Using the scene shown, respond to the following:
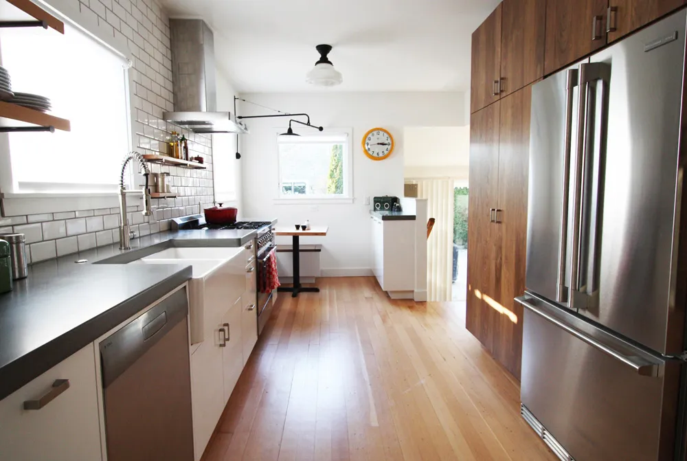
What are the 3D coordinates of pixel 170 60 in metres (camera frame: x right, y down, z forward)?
(-1.41, -1.38, 3.01)

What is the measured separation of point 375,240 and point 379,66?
2.13 m

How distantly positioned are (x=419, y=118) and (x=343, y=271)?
246 cm

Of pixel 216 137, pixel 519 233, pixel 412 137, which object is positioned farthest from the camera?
pixel 412 137

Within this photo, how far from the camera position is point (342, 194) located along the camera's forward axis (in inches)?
214

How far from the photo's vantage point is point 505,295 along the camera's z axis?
233 centimetres

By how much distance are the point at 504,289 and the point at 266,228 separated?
6.57ft

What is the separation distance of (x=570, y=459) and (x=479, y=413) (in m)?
0.52

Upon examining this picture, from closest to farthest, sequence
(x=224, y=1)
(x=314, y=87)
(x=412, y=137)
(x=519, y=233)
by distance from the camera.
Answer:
(x=519, y=233) → (x=224, y=1) → (x=314, y=87) → (x=412, y=137)

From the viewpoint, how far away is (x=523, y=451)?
1758 mm

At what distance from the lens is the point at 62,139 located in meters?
1.81

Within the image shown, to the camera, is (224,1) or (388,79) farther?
(388,79)

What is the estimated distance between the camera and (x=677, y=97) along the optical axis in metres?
1.13

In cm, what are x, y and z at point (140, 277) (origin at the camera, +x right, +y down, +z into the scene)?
(-71, 17, 128)

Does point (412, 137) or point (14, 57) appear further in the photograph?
point (412, 137)

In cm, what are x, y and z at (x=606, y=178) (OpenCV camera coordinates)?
(100, -20, 140)

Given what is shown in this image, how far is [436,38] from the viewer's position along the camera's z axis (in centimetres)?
343

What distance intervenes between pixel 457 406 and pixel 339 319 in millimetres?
1677

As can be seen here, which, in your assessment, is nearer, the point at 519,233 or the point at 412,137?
the point at 519,233

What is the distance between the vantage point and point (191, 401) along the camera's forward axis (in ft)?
4.89

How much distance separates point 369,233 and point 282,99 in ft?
7.50

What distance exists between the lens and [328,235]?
5.43 m

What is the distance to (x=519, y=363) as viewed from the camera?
85.9 inches
